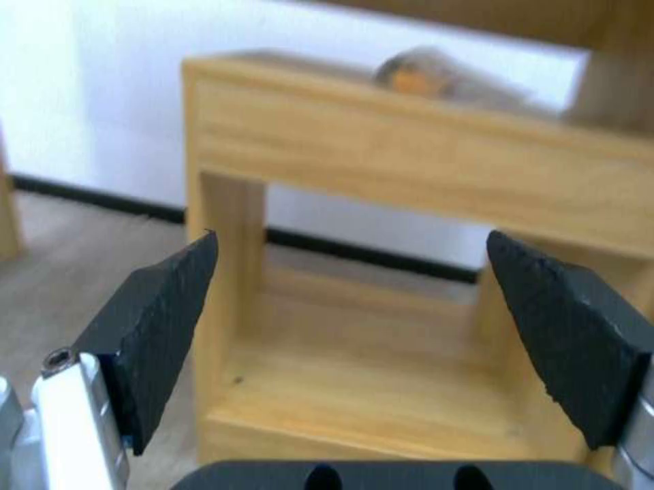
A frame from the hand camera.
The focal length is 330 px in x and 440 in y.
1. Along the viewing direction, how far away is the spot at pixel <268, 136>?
37.5cm.
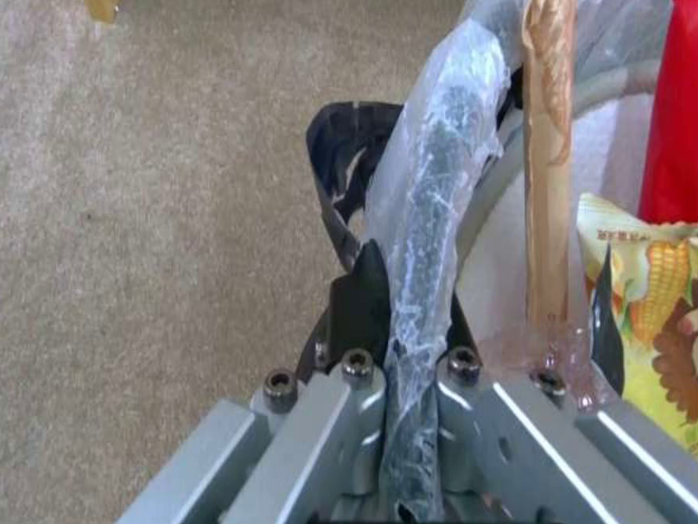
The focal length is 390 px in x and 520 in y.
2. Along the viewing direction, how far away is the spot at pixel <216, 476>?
6.9cm.
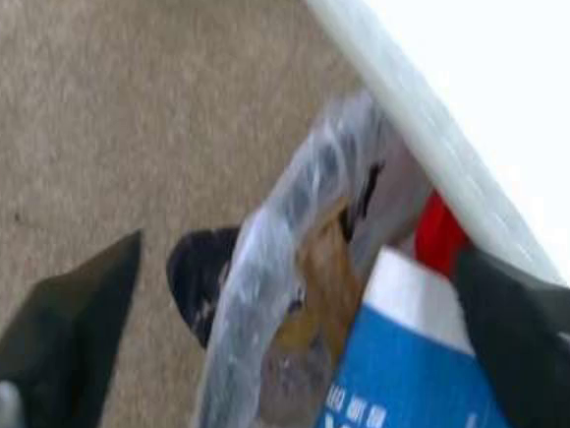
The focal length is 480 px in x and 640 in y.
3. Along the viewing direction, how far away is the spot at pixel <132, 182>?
42.5cm.
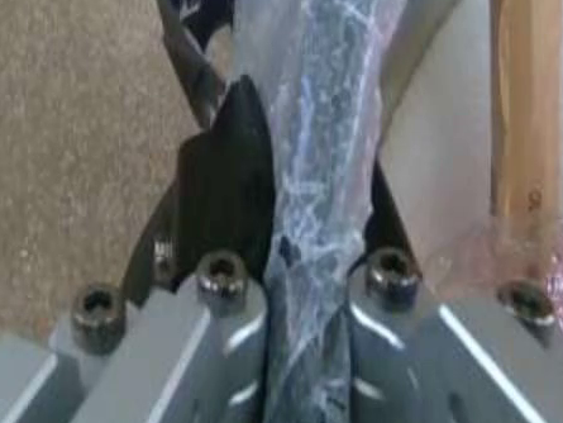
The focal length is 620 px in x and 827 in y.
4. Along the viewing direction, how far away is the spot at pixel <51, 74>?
44.7cm.
